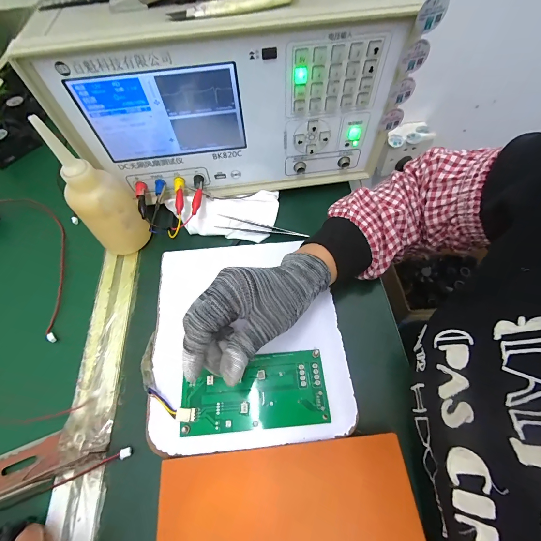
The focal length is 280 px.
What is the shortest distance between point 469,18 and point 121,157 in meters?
0.496

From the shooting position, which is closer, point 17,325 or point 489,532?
point 489,532

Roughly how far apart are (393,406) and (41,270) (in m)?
0.579

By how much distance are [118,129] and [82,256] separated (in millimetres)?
315

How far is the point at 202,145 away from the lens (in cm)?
32.4

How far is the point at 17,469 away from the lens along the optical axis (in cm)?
25.1

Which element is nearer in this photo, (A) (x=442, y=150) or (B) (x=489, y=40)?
(A) (x=442, y=150)

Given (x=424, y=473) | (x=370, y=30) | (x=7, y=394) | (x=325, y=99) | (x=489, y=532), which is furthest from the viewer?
(x=7, y=394)

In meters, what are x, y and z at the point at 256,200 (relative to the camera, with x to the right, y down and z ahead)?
(-0.019, -0.095, 0.375)

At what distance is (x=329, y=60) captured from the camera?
0.262 meters

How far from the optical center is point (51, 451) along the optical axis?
0.257 meters

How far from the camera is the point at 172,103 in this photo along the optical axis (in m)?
0.280

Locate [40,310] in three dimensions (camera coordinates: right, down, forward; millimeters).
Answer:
(-392, 69, 470)

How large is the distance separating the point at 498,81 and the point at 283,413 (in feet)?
2.090

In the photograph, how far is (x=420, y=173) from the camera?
0.315 meters

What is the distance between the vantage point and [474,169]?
0.839 ft

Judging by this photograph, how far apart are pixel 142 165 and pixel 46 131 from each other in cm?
10.5

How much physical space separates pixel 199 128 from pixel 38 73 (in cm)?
14.0

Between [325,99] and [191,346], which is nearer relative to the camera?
[191,346]

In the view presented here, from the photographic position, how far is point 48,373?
0.431 meters

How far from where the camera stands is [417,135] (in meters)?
0.509

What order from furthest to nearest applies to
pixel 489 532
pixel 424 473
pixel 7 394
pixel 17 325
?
pixel 17 325, pixel 7 394, pixel 424 473, pixel 489 532

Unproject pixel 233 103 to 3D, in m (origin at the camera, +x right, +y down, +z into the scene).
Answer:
(-0.038, -0.173, 0.287)
